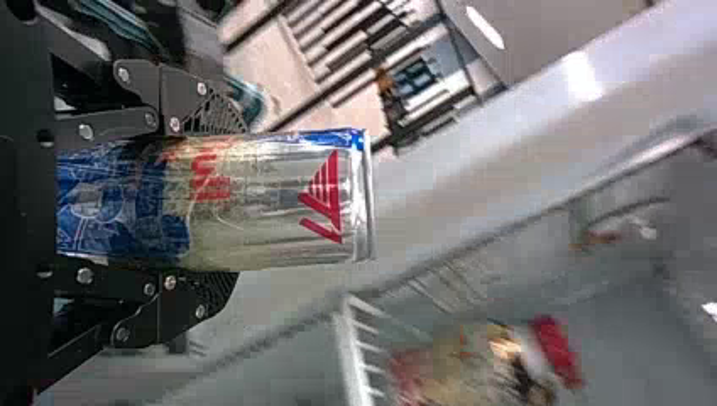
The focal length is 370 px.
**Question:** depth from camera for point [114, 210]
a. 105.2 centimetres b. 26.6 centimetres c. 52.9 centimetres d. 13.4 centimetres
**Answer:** d

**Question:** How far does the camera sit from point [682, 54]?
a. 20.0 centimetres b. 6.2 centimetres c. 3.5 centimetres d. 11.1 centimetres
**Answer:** a

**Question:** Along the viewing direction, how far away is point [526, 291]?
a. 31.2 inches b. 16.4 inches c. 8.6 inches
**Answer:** b

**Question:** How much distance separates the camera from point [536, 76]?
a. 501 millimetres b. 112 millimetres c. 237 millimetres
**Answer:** c

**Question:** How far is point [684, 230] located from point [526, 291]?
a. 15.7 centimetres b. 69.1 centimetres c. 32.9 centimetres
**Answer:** a

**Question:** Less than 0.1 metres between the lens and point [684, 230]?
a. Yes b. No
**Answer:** b

